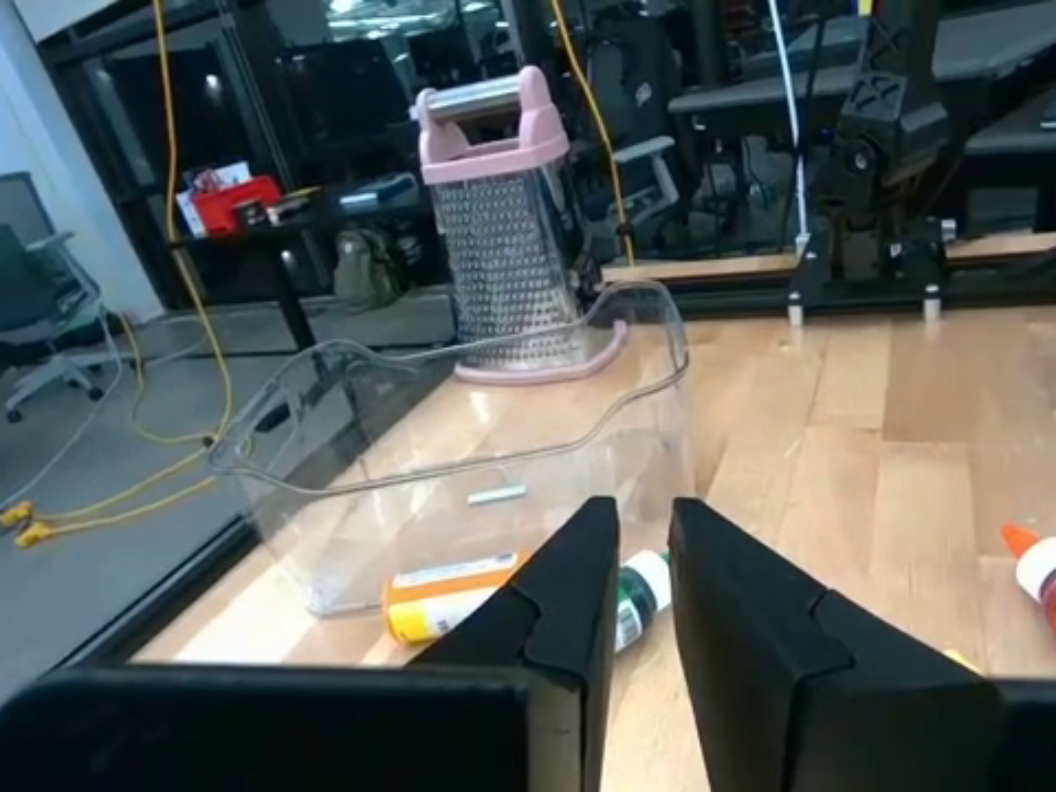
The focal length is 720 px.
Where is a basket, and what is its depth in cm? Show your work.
Pixel: (436, 485)
Edge pixels: (241, 496), (685, 407)
Size in the image = √((685 - 241)² + (496 - 407)²) = 453 px
Actual size ≈ 22.6 cm
Depth = focal length × actual size / size in the image = 720 × 22.6 / 453 = 35.9 cm
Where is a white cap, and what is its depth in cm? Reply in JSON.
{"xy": [1052, 551], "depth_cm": 29.0}
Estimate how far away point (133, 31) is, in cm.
371.2
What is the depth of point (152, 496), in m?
2.444
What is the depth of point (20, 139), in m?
3.787
